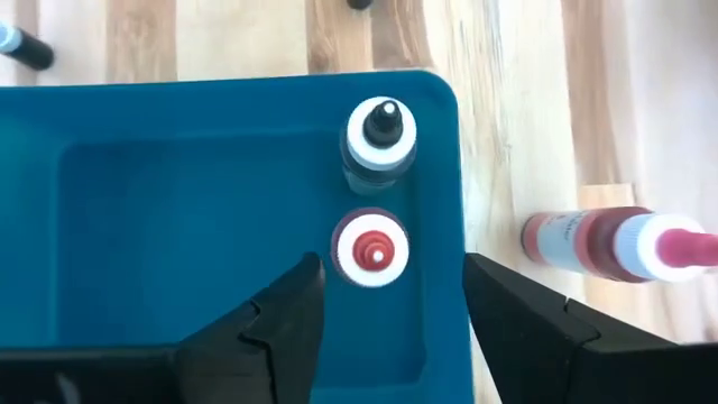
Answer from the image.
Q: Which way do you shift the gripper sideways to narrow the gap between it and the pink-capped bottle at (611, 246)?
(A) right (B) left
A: A
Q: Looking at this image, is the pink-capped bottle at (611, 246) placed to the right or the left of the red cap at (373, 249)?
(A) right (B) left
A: A
